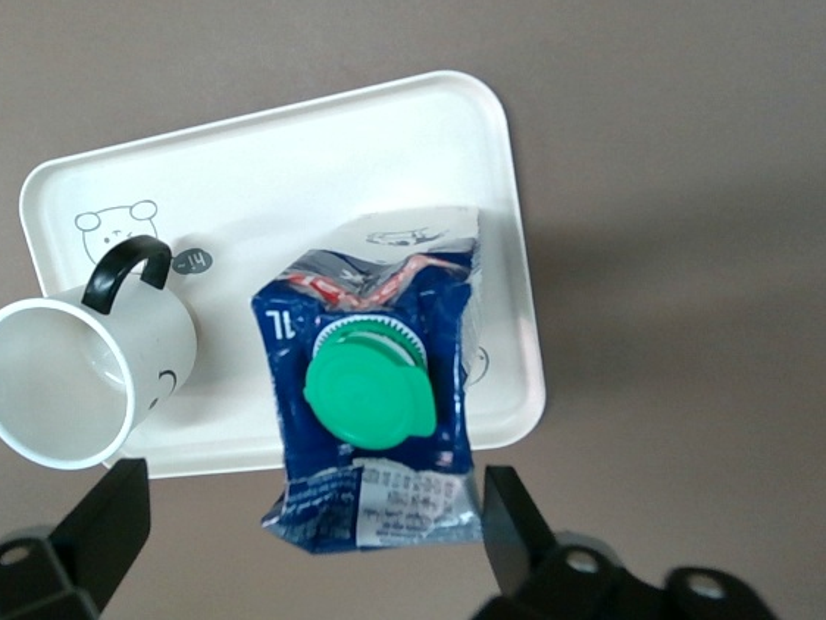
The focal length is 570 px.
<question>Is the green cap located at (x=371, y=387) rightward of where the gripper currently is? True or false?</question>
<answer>True.</answer>
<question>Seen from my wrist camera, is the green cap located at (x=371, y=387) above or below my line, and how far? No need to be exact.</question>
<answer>0.03 meters up.</answer>
